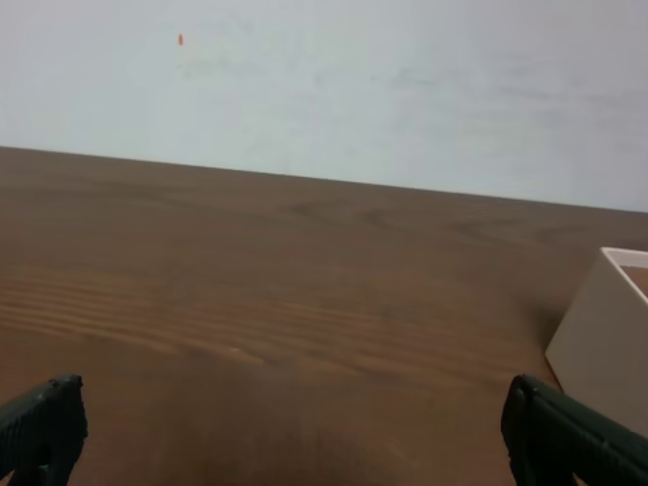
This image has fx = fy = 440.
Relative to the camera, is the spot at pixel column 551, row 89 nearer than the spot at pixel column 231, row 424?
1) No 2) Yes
1

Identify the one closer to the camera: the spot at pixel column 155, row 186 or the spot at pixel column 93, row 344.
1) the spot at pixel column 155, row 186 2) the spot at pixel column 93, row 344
2

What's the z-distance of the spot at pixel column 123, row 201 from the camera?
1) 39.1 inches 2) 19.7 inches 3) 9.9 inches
2

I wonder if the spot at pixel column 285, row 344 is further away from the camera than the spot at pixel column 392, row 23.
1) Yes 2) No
2

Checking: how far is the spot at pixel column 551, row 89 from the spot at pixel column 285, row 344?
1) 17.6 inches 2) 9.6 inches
1

